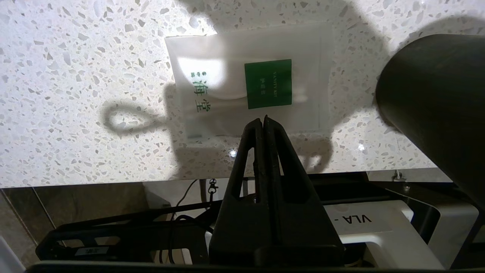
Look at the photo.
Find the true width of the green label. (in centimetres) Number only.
2.9
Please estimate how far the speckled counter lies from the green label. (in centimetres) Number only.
12.1
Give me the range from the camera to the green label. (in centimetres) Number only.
15.3
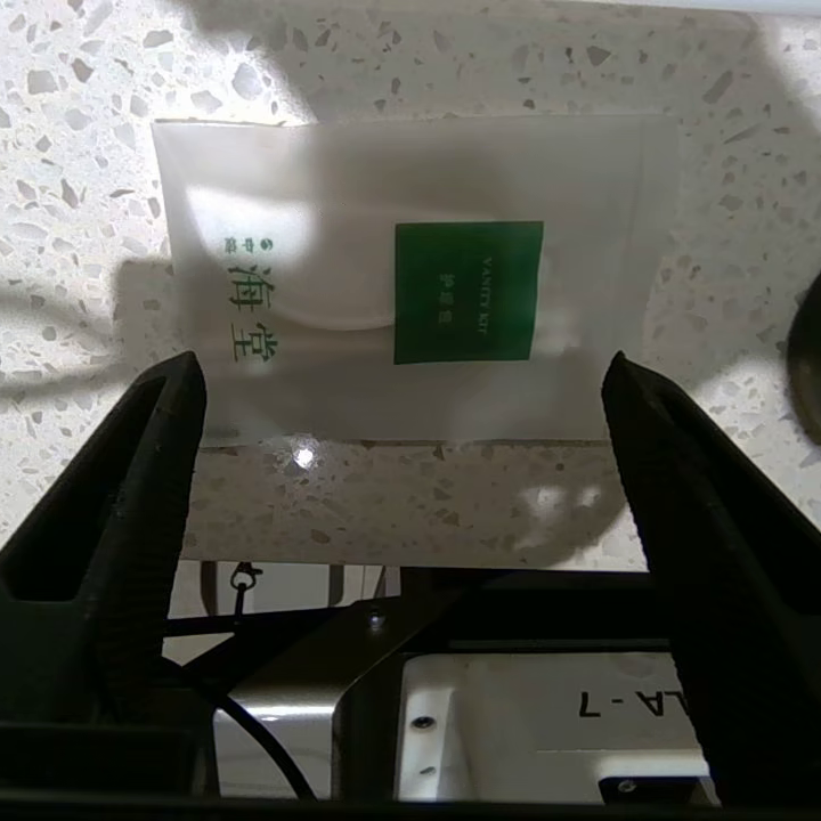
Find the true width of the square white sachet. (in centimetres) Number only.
6.7
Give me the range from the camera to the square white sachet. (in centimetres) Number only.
14.9
